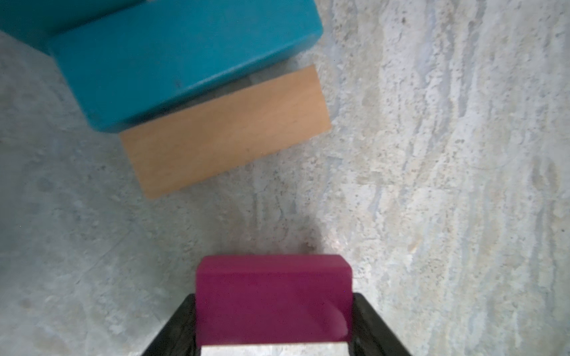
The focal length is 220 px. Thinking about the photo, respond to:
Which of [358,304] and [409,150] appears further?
[409,150]

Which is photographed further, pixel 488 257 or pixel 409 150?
pixel 488 257

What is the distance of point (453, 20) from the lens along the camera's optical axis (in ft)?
0.367

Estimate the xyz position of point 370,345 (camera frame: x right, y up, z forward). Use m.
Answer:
(0.027, -0.051, 0.074)

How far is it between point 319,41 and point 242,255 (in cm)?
9.3

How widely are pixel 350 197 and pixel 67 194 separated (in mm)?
120

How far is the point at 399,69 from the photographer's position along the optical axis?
109 mm

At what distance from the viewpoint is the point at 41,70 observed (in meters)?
0.076

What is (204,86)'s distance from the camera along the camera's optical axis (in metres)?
0.080

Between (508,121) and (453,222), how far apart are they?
0.192 ft

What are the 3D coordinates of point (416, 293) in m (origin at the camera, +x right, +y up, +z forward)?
(0.072, -0.059, 0.128)

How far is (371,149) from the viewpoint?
4.35 inches

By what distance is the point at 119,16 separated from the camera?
6.8 cm

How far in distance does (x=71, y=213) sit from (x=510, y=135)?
8.45 inches

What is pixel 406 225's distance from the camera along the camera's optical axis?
0.121 meters

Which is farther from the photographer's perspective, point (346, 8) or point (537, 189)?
point (537, 189)

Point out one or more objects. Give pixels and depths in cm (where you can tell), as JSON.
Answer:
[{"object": "beige block", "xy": [223, 132], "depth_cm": 8.2}, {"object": "magenta block", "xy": [274, 298]}, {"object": "teal block", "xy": [181, 53], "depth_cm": 7.4}]

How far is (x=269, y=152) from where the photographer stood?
0.087 metres
